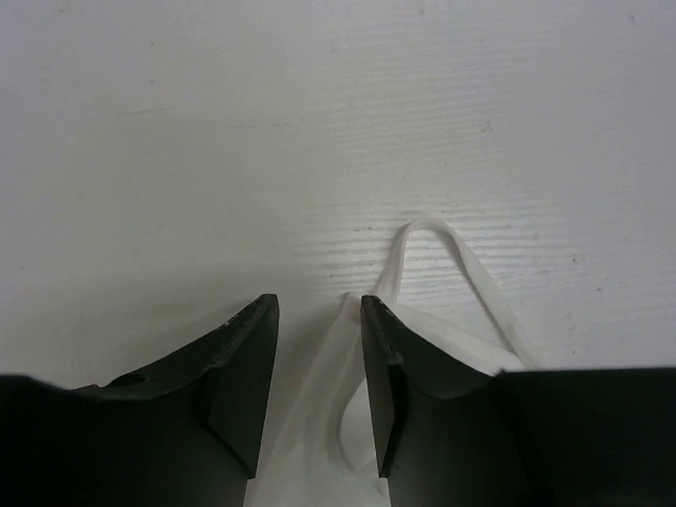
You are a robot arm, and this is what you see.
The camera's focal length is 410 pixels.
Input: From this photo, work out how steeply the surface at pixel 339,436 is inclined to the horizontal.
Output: 0 degrees.
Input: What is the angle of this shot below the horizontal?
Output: 82 degrees.
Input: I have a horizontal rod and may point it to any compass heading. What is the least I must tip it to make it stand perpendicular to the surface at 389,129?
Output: 90 degrees.
